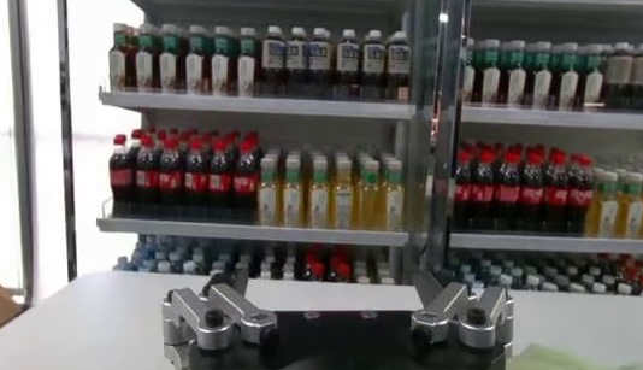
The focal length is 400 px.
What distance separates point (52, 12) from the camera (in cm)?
161.8

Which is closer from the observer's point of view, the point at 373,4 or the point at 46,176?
the point at 373,4

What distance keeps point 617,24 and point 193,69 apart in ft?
4.59

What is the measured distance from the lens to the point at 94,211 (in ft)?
5.81

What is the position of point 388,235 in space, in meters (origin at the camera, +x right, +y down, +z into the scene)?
(0.186, 0.141, 1.124)

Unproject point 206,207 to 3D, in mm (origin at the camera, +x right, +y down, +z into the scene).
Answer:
(-333, 66, 1138)

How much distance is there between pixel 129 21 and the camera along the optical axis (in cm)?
161.6

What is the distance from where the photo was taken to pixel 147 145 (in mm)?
1138

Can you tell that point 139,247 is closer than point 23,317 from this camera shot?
No

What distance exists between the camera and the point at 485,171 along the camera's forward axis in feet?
3.78

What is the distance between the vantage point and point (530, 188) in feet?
3.78

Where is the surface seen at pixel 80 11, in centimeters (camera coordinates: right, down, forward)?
(-101.6, -72.8, 161.2)

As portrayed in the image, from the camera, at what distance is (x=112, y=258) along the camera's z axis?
180.7 cm

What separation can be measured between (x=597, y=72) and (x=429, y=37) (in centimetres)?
51.2

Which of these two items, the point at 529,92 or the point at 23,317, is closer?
the point at 23,317

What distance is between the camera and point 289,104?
1090 millimetres

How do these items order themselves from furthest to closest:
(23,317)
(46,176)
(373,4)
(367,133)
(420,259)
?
(46,176) → (367,133) → (373,4) → (420,259) → (23,317)

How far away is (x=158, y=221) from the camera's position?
111.4 centimetres

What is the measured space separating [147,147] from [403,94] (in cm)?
75.4

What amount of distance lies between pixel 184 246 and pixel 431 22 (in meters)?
1.00

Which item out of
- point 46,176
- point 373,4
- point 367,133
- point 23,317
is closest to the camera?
point 23,317

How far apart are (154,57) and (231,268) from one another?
2.173 feet

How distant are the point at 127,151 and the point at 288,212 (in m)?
0.50
